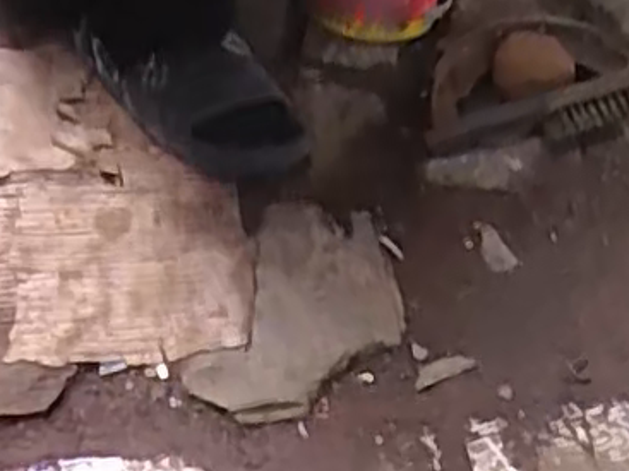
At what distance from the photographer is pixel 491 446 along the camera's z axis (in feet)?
2.524

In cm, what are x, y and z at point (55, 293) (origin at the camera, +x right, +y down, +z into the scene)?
(-20.5, 4.6, 83.5)

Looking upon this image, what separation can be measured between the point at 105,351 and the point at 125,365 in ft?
0.063

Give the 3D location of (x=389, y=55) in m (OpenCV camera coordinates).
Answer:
(0.077, -0.184, 1.050)

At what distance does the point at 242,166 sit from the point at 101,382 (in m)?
0.238

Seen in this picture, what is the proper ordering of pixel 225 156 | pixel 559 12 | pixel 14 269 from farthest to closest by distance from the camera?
pixel 559 12 > pixel 225 156 > pixel 14 269

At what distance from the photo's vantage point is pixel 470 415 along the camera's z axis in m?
0.789

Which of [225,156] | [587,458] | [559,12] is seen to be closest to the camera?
[587,458]

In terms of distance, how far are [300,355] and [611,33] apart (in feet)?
1.612

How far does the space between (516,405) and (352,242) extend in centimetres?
20.0

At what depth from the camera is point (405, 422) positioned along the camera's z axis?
78.9cm

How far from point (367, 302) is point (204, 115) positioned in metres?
0.237

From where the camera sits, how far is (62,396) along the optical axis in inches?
30.90

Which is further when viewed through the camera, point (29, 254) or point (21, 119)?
point (21, 119)

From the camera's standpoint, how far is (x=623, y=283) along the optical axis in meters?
0.865

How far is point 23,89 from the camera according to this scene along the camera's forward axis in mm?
986

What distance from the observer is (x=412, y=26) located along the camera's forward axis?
1.068 m

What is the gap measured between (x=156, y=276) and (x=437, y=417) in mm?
252

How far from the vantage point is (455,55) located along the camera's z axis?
0.992m

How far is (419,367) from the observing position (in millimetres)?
819

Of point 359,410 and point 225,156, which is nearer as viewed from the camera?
point 359,410

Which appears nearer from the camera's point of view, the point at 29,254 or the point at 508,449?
the point at 508,449

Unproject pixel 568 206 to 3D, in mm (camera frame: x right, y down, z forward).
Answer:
(230, -26, 923)
